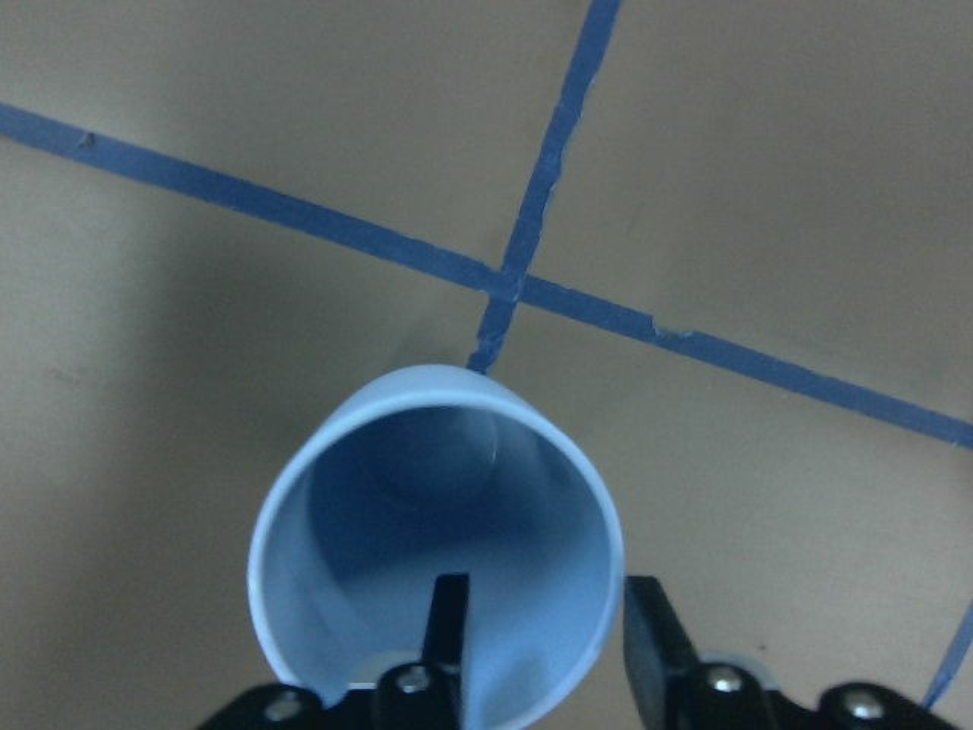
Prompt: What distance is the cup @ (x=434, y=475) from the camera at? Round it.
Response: It's roughly 25 cm from the lens.

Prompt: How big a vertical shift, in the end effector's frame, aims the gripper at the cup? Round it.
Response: That's 1 cm up, gripper frame.

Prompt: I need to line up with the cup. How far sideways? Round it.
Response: 3 cm to the left, approximately.

